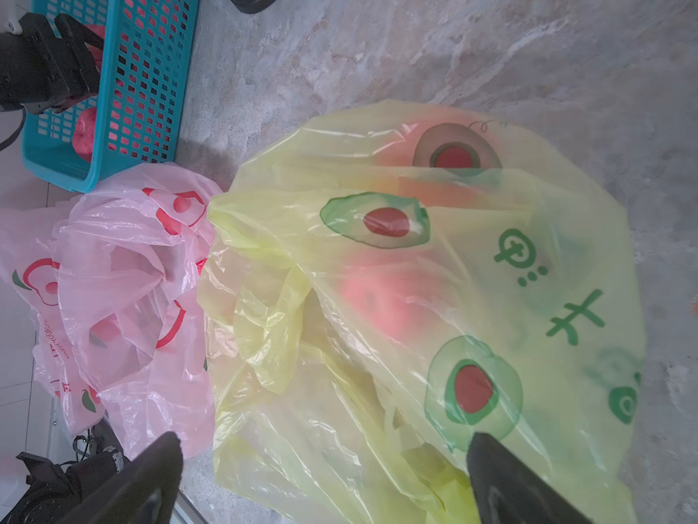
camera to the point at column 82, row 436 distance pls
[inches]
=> roughly 19.5 inches
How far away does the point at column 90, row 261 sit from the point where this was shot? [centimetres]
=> roughly 34.5 centimetres
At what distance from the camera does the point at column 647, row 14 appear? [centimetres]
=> roughly 19.7 centimetres
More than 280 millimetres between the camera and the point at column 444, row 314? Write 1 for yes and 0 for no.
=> 0
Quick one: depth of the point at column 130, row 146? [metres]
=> roughly 0.348 metres
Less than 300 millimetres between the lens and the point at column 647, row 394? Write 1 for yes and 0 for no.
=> 1
